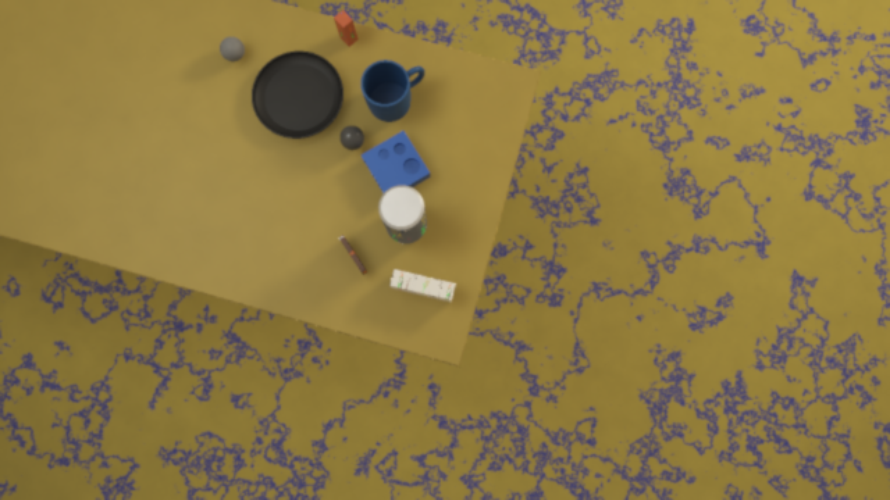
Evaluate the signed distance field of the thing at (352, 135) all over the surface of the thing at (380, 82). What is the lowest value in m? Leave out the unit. 0.033
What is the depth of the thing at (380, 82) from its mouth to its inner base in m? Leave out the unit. 0.074
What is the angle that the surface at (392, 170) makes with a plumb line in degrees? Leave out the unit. 90
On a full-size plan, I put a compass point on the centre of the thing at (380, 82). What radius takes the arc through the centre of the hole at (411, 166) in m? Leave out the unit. 0.124
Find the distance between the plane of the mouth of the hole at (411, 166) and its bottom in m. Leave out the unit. 0.008
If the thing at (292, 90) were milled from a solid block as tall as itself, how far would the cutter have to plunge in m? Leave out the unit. 0.014
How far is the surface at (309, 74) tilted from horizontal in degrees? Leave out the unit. 1
